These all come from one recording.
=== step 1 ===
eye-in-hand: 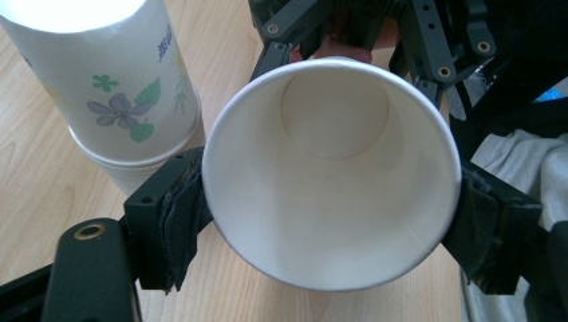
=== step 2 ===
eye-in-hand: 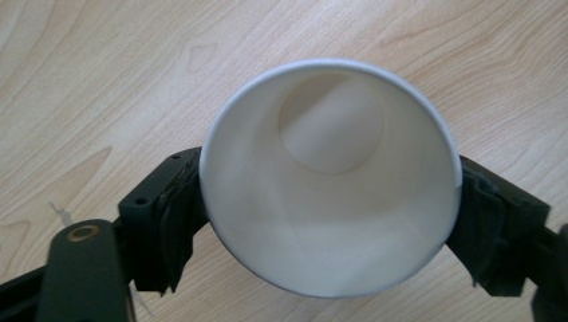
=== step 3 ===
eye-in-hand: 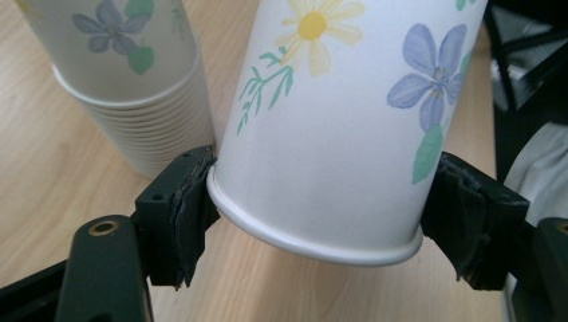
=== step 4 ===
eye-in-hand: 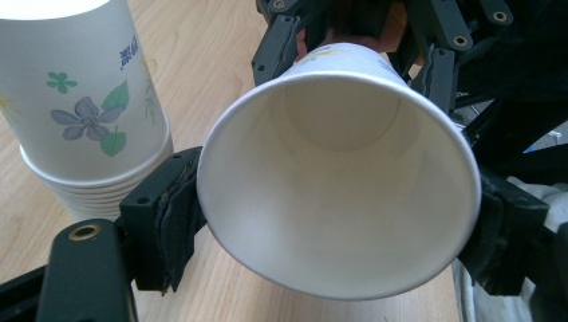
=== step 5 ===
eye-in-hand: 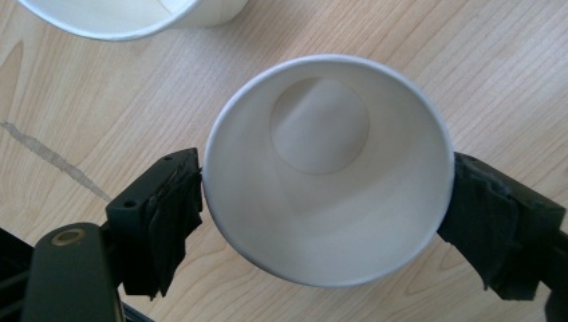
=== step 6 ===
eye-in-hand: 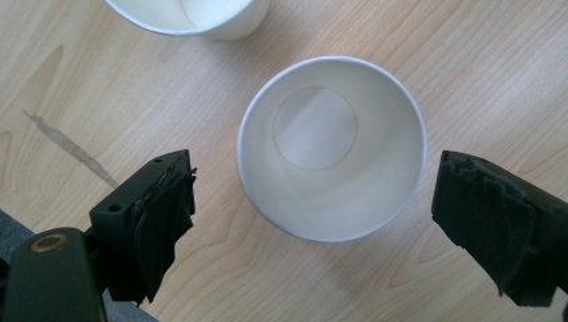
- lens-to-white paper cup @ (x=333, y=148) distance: 7.5 inches
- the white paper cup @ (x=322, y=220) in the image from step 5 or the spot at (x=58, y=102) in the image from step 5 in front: the white paper cup @ (x=322, y=220) in the image from step 5
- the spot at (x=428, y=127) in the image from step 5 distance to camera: 3.3 inches
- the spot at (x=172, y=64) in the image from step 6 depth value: 7.2 inches
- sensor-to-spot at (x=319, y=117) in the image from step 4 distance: 5.8 inches
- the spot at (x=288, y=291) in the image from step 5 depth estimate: 7.9 inches
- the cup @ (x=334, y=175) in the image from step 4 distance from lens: 5.3 inches
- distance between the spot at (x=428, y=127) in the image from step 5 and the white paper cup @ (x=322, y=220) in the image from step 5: 2.1 inches
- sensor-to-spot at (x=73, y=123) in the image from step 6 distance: 7.6 inches
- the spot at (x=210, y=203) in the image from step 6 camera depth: 8.0 inches
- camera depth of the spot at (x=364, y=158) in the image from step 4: 5.5 inches
